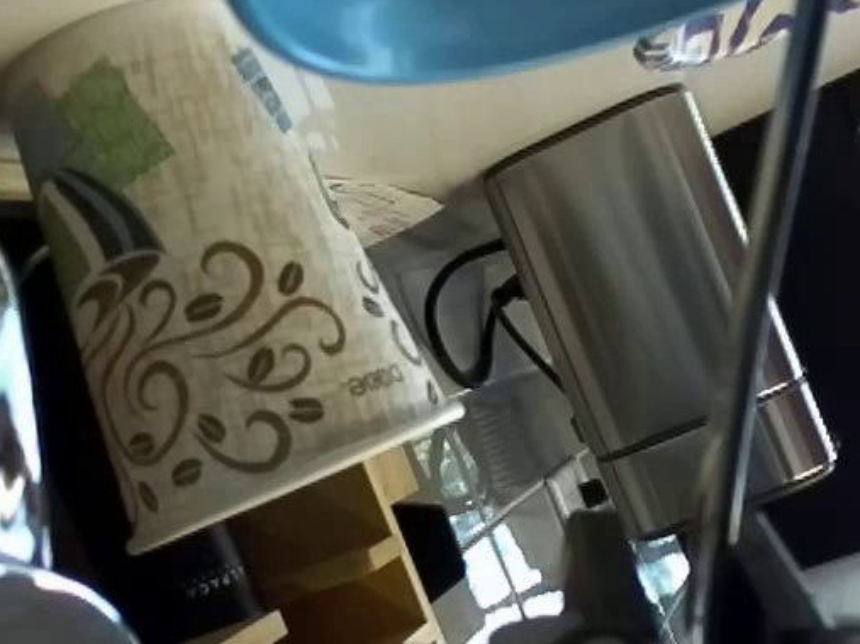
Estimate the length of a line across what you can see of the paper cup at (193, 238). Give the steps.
Real size: about 11.4 cm
Opposite edges: (99, 12), (298, 487)
Size in pixels = sqrt((298 - 99)^2 + (487 - 12)^2) = 515 px
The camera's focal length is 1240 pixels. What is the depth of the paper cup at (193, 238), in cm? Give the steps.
Depth = focal length * real size / size in pixels = 1240 * 11.4 / 515 = 27.4 cm
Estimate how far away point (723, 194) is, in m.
0.643
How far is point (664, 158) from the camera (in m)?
0.633
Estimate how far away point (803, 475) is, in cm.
63.5
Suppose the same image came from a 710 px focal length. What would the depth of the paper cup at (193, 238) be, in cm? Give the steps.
Depth = focal length * real size / size in pixels = 710 * 11.4 / 515 = 15.7 cm
